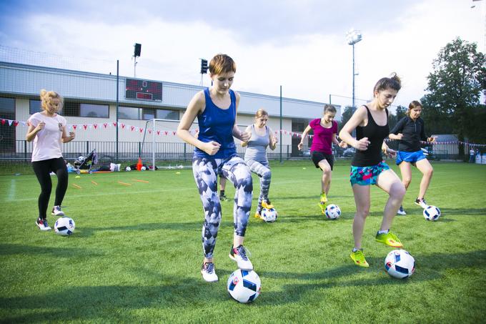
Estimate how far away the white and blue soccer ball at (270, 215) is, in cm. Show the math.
Opposite edges: (260, 215), (277, 215)
Real size: about 29.7 cm
Apparent size = 277 - 260 = 17 px
Focal length: about 310 px
Distance from the camera = focal length * real size / apparent size = 310 * 29.7 / 17 = 541.6 cm
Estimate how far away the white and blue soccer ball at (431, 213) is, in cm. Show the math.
Opposite edges: (422, 213), (440, 213)
Real size: about 32.6 cm
Apparent size = 440 - 422 = 18 px
Distance from the camera = focal length * real size / apparent size = 310 * 32.6 / 18 = 561.4 cm
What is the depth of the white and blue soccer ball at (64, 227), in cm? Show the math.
Opposite edges: (53, 226), (75, 226)
Real size: about 31.1 cm
Apparent size = 75 - 53 = 22 px
Distance from the camera = focal length * real size / apparent size = 310 * 31.1 / 22 = 438.2 cm
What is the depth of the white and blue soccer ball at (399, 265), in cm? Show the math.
Opposite edges: (384, 264), (415, 264)
Real size: about 30.5 cm
Apparent size = 415 - 384 = 31 px
Distance from the camera = focal length * real size / apparent size = 310 * 30.5 / 31 = 305.0 cm
